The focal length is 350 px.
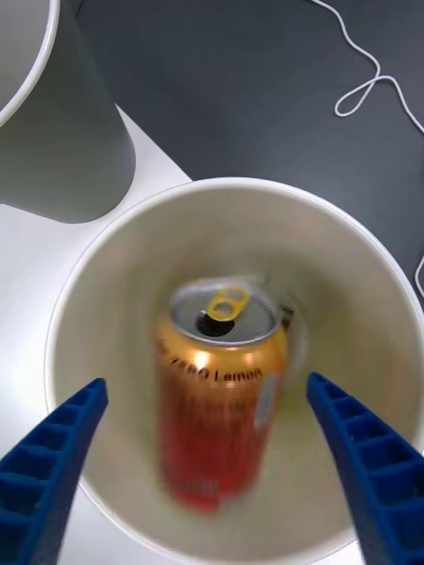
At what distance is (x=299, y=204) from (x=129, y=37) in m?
0.55

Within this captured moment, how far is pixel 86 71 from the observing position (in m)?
0.27

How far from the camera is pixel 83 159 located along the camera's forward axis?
0.32m

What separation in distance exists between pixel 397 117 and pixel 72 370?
587 mm

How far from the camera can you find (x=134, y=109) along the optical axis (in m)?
0.54

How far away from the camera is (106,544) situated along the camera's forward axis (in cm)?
41.9

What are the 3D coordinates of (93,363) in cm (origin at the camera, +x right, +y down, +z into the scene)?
(-7.9, 5.4, 23.9)

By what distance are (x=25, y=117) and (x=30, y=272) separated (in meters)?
0.29

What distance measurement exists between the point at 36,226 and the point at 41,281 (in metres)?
0.08

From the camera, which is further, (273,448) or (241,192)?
(273,448)

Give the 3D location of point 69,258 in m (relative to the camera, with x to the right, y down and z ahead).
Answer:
(-0.190, -0.037, 0.473)

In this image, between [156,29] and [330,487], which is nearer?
[330,487]

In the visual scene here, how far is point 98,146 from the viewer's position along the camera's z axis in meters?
0.33

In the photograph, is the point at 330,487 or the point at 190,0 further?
the point at 190,0

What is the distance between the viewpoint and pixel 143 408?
10.87 inches

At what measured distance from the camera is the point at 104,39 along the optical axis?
1.848ft

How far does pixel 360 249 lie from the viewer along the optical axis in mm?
196
